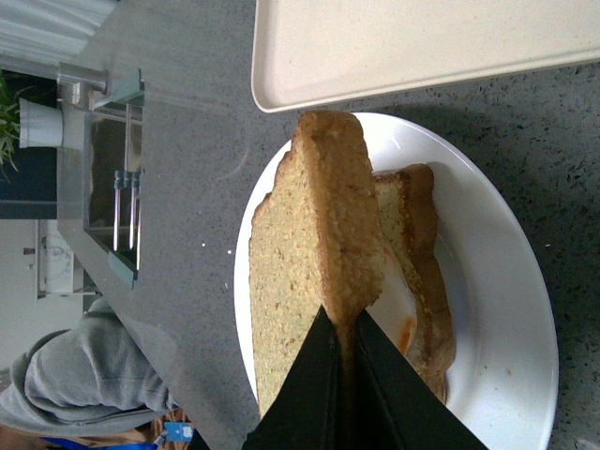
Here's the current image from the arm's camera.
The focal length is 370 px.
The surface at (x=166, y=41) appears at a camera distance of 54.9 cm.
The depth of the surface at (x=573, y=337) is 14.8 cm.
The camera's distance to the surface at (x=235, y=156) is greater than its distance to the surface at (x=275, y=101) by 6.2 cm.
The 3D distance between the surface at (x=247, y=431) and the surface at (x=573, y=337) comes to 30.3 cm.
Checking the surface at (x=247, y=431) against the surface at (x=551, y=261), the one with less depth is the surface at (x=551, y=261).
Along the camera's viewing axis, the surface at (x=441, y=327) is 14.7 cm out.
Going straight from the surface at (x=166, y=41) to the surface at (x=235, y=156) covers 30.4 cm.
